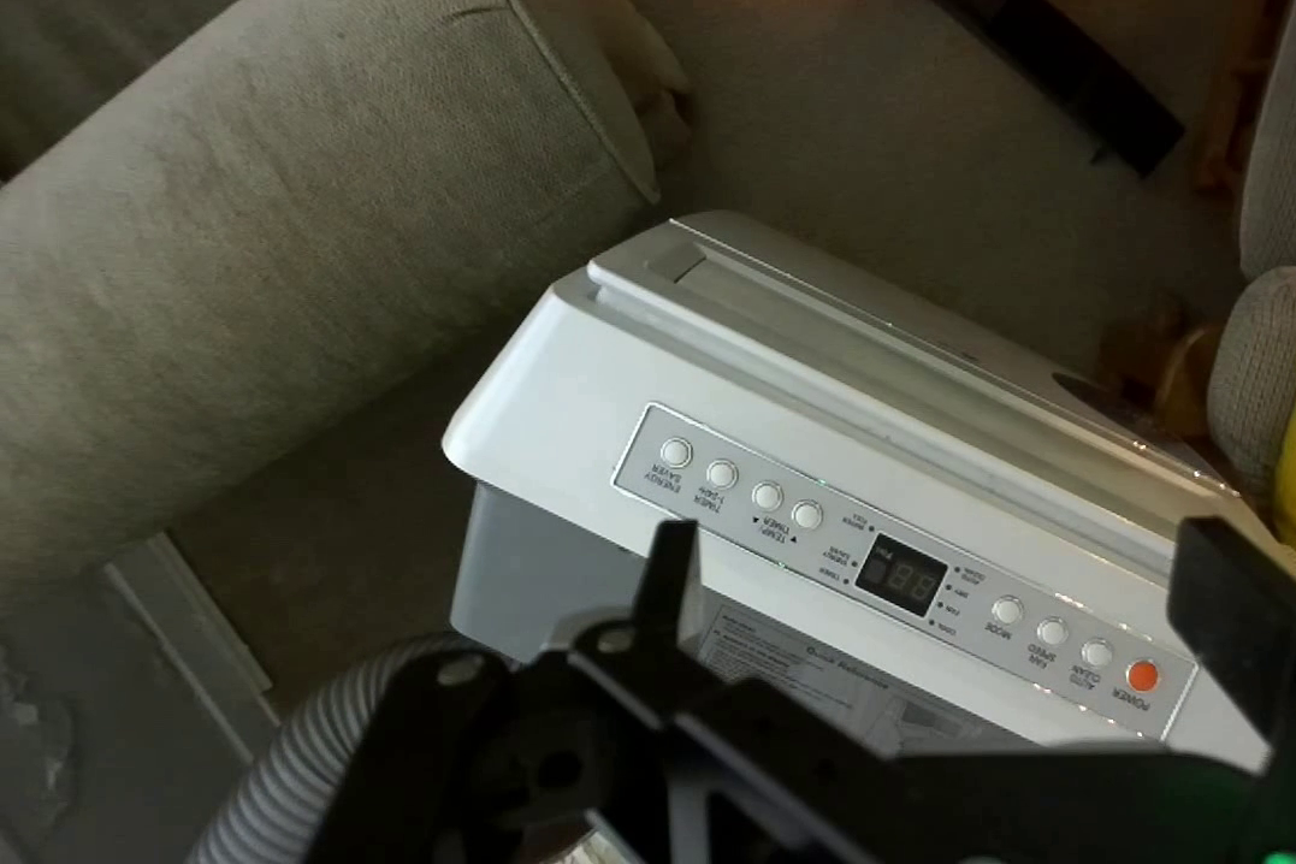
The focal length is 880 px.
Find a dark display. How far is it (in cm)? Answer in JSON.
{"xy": [900, 573], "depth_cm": 45.5}
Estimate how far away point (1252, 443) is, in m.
0.772
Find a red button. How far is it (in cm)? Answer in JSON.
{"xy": [1141, 673], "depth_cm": 45.7}
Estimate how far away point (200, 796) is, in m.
1.260
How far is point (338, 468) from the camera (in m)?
1.349
